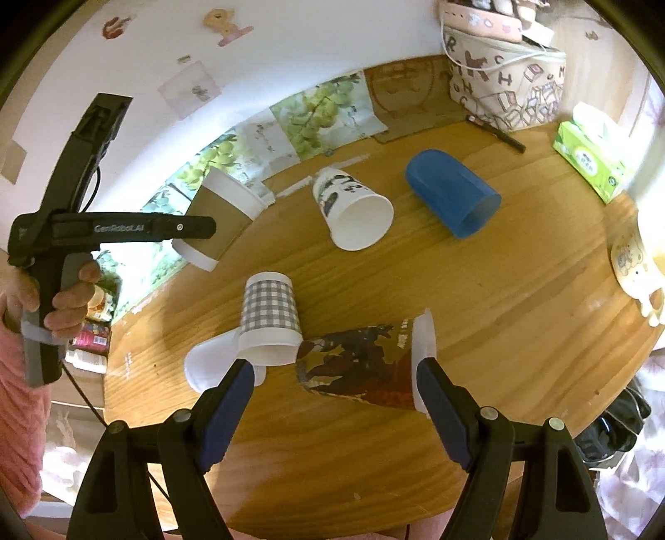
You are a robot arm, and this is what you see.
What's the spatial distance between the blue plastic cup at (x=453, y=191) and the wooden table at (x=520, y=316)? Reply in plain English.

approx 5.7 inches

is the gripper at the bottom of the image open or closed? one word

open

Could you estimate how far the checked cup at (x=270, y=320) is from the camera? Reply in plain English.

Roughly 9.0 inches.

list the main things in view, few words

cups, tissue pack, pen, fabric basket, wooden table, handheld gripper

How far would I have to move to get from the panda cup at (x=353, y=212) to the plain white cup at (x=212, y=366) in a straight line? Reply in plain English.

Estimated: 8.5 inches.

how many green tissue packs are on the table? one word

one

